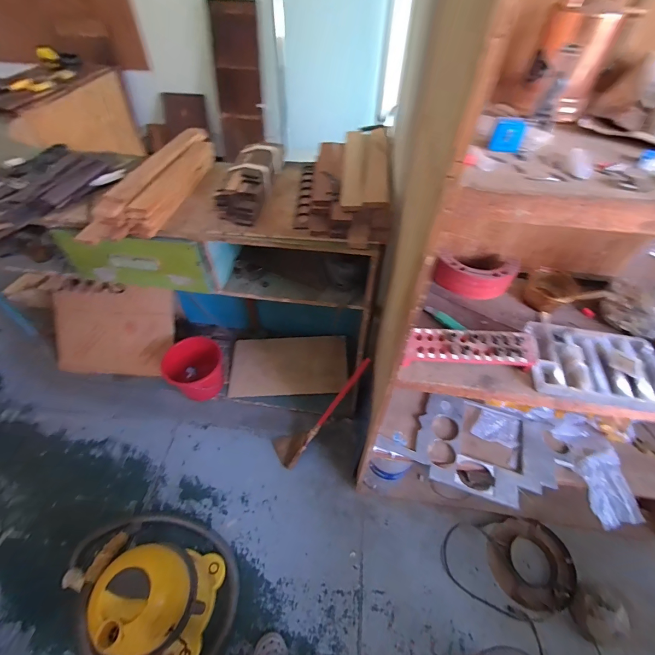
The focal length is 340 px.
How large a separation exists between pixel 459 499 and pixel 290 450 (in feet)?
2.48

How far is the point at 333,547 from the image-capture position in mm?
1370

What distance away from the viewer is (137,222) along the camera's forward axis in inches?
37.74

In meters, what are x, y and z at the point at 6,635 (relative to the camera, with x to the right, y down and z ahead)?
(-1.117, 1.069, 1.197)

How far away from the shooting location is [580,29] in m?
0.50

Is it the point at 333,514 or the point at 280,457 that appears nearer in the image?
the point at 333,514

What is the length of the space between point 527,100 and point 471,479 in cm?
137.1

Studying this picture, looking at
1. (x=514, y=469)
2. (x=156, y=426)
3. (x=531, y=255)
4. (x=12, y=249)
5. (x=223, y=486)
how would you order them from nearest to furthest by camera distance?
1. (x=531, y=255)
2. (x=514, y=469)
3. (x=12, y=249)
4. (x=223, y=486)
5. (x=156, y=426)

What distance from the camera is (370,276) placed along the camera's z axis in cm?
105.0

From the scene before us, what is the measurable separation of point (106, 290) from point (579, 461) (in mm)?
2146

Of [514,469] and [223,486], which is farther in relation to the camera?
[223,486]

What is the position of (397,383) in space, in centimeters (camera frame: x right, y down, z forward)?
(16.6, 13.3, 81.4)

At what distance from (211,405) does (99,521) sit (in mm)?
630

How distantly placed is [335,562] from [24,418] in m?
1.69

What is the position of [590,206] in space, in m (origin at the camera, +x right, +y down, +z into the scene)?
(0.329, -0.151, 0.431)

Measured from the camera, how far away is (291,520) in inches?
56.57

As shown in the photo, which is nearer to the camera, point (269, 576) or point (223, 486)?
point (269, 576)

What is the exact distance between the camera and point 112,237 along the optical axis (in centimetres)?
96.2

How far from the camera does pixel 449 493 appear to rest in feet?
4.85

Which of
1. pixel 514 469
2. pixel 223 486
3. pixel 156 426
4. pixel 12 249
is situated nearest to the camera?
pixel 514 469

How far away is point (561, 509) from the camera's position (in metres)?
1.37

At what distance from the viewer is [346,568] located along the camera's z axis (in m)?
1.33

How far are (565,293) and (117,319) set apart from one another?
1952 mm
